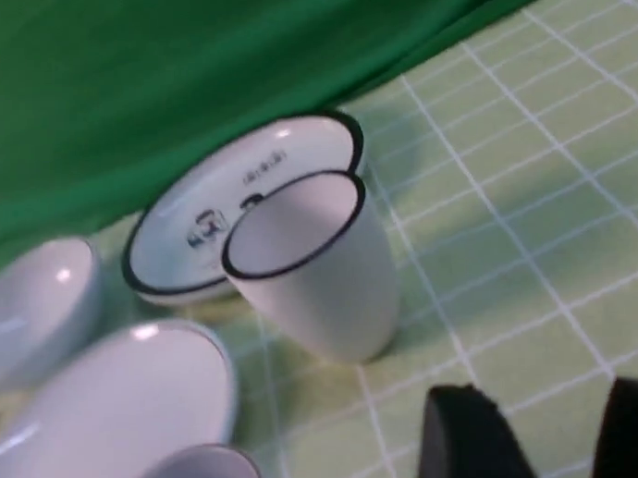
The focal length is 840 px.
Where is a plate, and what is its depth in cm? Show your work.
Pixel: (310, 142)
Edges: (140, 295), (337, 111)
Apparent size = √((337 − 140)² + (295 − 111)²) = 270 px
Physical size ≈ 19.3 cm
Depth = focal length × physical size ÷ apparent size = 840 × 19.3 ÷ 270 = 60.0 cm
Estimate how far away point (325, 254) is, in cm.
36.2
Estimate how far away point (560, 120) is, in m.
0.486
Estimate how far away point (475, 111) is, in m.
0.545
